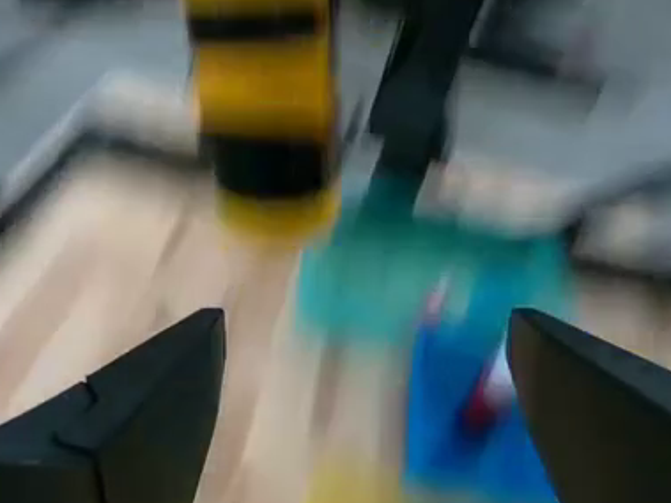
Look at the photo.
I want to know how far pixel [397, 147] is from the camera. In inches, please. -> Approx. 23.2 inches
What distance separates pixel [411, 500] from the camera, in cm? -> Approx. 39.0 centimeters
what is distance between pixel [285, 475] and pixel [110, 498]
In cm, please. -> Approx. 38.9 centimeters
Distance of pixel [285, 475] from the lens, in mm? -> Approx. 425 millimeters
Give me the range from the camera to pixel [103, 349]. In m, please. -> Approx. 0.467 meters
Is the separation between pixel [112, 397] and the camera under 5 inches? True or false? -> True
